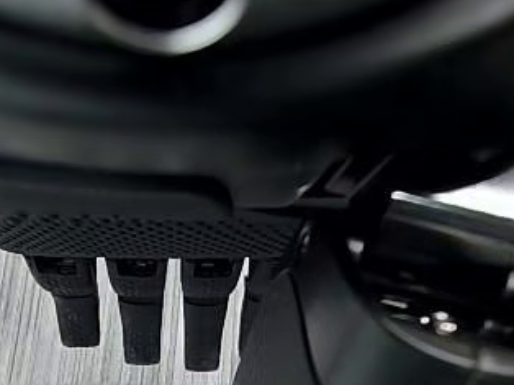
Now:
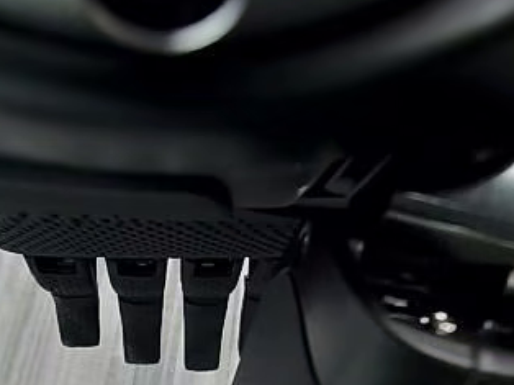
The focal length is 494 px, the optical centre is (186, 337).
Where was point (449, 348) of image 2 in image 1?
on the gripper
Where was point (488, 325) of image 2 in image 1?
on the gripper
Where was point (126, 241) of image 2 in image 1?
on the gripper
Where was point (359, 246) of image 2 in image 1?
on the gripper
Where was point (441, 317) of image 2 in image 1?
on the gripper
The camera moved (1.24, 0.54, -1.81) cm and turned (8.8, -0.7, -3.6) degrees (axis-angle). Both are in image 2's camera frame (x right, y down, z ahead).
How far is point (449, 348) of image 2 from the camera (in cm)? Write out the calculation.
In image 1: it moves with the camera, so can't triangulate
Depth ≈ 4.8 cm
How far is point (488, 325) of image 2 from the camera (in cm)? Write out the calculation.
In image 1: it moves with the camera, so can't triangulate
Depth ≈ 5.0 cm
